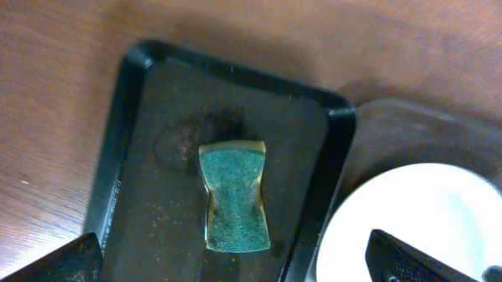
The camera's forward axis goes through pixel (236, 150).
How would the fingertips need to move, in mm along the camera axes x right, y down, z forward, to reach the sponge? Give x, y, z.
-2, -26, 126
